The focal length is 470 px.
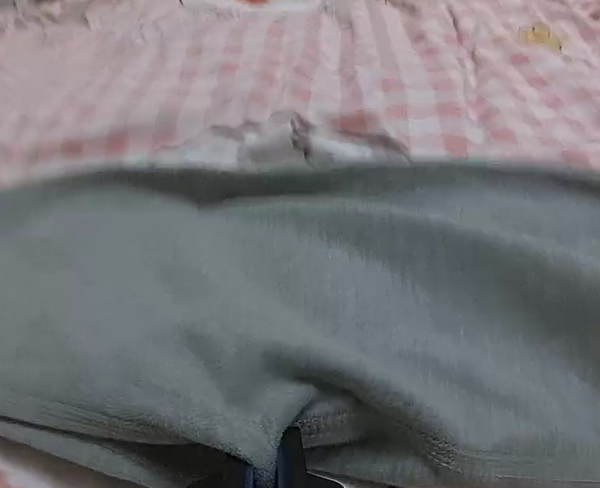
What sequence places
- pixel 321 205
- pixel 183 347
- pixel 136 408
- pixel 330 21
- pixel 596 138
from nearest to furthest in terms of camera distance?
pixel 136 408
pixel 183 347
pixel 321 205
pixel 596 138
pixel 330 21

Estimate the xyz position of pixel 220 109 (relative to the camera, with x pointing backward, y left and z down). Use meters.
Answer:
(-0.327, 0.056, -0.099)

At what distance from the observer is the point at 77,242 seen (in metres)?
0.230

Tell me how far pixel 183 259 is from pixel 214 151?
0.119 metres

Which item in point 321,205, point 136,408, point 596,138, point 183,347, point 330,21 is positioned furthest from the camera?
point 330,21

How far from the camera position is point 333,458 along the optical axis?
131 millimetres

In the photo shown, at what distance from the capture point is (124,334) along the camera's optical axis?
0.159 meters

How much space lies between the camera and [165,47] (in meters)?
0.431

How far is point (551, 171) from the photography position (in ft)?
0.725

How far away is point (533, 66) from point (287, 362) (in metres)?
0.368

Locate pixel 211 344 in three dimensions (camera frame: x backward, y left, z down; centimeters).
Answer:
(-14.8, 2.9, 3.3)

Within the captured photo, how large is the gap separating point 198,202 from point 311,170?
62 mm

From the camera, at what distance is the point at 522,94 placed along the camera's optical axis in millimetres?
327

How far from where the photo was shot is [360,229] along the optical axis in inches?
7.82

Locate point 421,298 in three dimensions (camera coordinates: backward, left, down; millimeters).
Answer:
(-171, -46, 20)

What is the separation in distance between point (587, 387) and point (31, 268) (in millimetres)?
263

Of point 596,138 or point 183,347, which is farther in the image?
point 596,138

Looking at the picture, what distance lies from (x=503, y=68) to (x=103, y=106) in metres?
0.338

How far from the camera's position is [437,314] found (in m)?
0.165

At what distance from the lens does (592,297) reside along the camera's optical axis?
0.508 feet

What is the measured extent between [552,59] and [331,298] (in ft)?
1.218

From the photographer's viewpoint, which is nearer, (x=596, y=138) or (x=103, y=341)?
(x=103, y=341)
